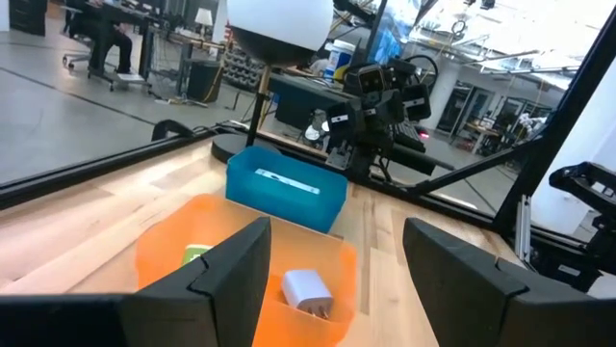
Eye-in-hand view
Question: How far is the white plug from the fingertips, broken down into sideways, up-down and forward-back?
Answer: 15 millimetres left; 148 millimetres down; 142 millimetres forward.

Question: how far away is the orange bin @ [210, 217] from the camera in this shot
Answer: Approx. 344 millimetres.

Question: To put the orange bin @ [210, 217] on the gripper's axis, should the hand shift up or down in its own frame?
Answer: Down.

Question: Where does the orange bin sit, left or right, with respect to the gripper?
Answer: Left.

